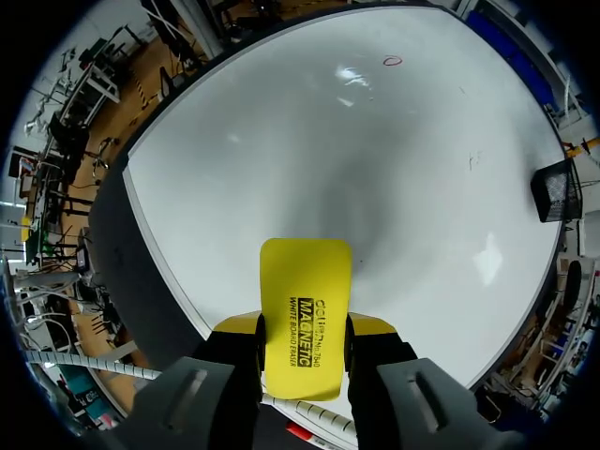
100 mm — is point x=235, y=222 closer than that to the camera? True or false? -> false
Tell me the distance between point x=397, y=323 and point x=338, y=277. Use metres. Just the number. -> 0.114
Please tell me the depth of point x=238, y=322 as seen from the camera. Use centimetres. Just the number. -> 8.2
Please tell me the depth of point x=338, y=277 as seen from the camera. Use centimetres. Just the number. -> 9.2
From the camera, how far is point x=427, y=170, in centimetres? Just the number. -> 15.9
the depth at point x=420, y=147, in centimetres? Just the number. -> 16.0
